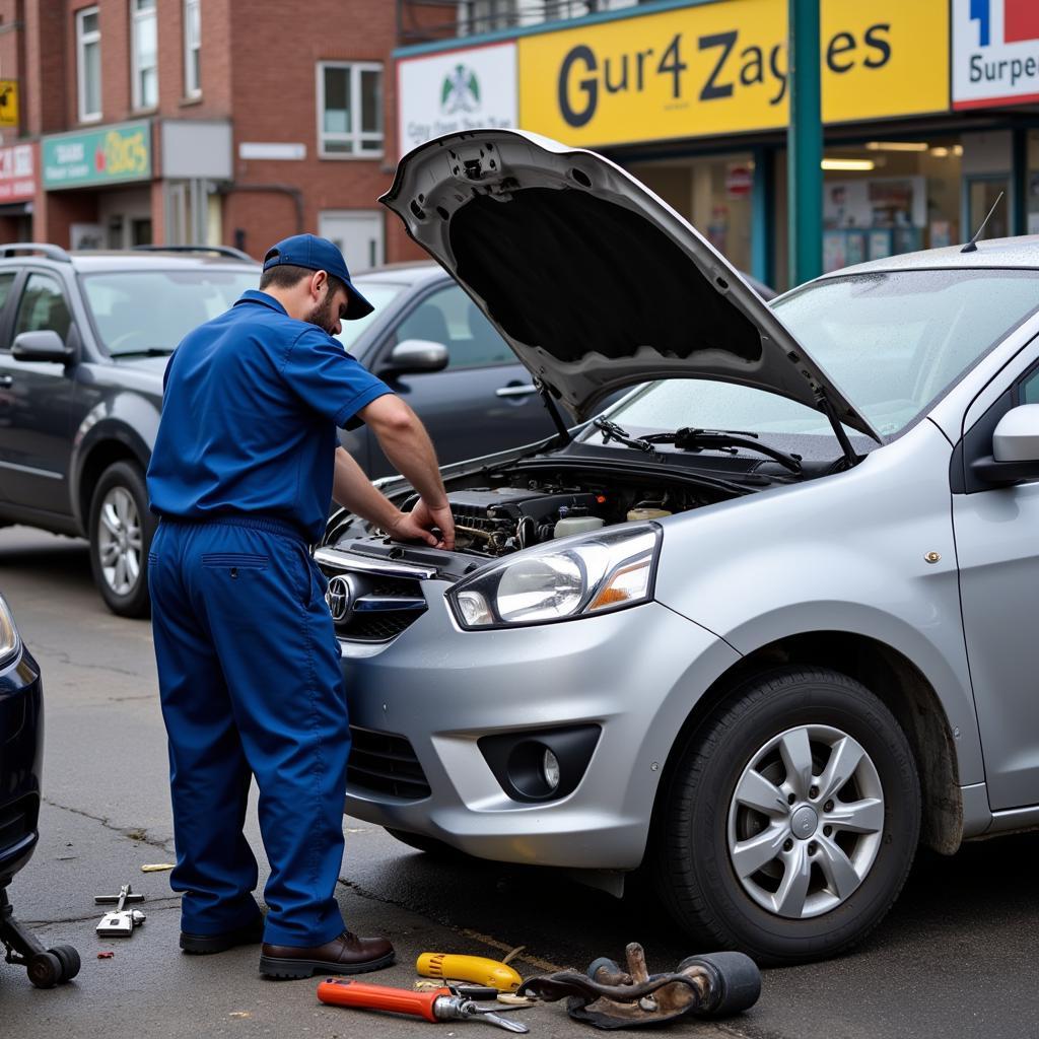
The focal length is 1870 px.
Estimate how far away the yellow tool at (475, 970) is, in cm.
435.5
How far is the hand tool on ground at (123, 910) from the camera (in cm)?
484.4
